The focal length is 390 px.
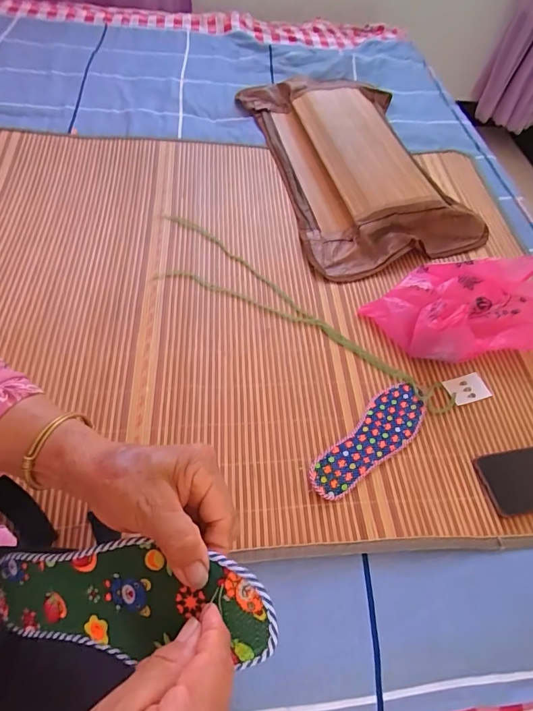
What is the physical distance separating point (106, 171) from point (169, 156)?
0.13 meters

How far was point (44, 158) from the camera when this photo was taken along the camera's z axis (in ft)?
2.64

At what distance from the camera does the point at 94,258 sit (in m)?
0.68

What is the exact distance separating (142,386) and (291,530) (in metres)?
0.27

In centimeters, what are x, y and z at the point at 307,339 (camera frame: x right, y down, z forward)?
(6.4, -2.5, 61.6)

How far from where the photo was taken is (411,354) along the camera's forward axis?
1.970 ft

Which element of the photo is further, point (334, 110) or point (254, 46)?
point (254, 46)

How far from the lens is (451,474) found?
50.7 cm

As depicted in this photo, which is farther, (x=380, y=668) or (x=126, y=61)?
(x=126, y=61)

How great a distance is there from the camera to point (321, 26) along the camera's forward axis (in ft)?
4.03

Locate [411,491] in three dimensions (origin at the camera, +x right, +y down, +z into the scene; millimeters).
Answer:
(181, 170, 492)

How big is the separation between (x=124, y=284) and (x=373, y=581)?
0.56m

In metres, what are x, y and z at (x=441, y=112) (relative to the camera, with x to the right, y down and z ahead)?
(0.472, -0.656, 1.062)

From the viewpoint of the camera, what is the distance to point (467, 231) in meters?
0.76

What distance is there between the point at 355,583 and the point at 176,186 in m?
0.73

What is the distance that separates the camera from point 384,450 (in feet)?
1.70

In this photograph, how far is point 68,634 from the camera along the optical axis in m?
0.26

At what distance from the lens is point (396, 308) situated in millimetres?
617

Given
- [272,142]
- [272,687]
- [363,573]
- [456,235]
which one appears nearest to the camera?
[272,687]

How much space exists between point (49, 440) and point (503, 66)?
2100 millimetres

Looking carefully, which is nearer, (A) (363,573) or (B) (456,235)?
(A) (363,573)

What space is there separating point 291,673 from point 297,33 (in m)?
1.50

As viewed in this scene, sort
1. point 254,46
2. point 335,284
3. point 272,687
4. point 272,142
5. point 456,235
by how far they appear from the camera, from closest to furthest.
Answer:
point 272,687, point 335,284, point 456,235, point 272,142, point 254,46
